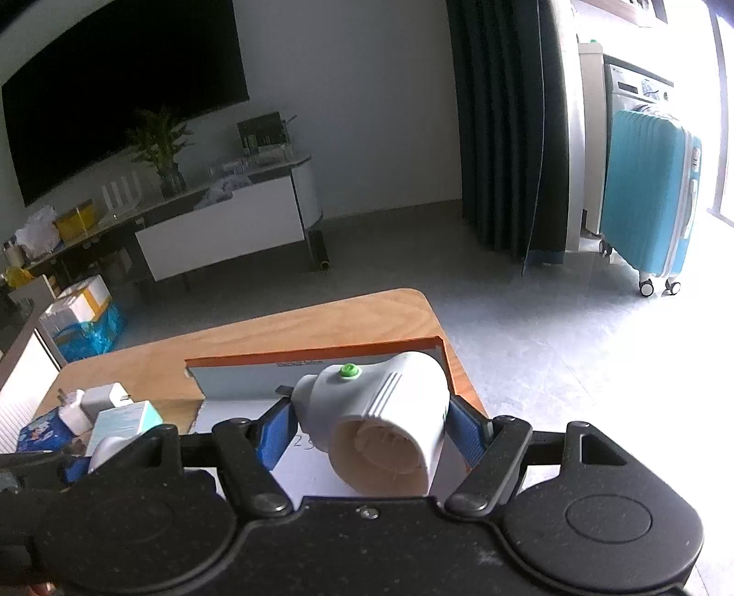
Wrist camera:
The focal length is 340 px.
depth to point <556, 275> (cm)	103.8
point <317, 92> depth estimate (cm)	114.0
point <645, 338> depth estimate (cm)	74.4
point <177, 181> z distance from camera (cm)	108.4
